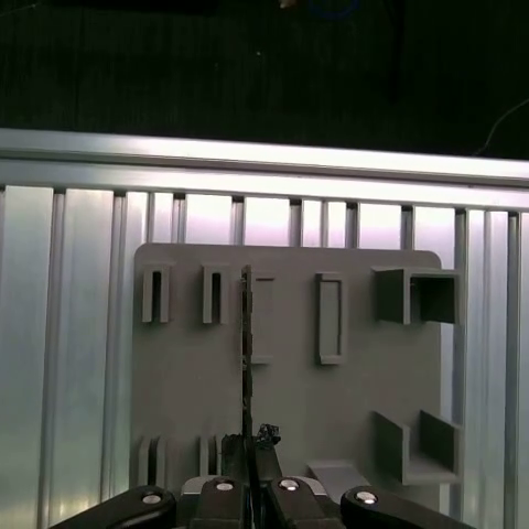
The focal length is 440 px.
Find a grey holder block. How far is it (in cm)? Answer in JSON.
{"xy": [427, 457], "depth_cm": 27.4}
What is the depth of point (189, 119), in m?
1.082
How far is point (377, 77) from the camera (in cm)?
112.9
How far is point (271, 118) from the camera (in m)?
1.100
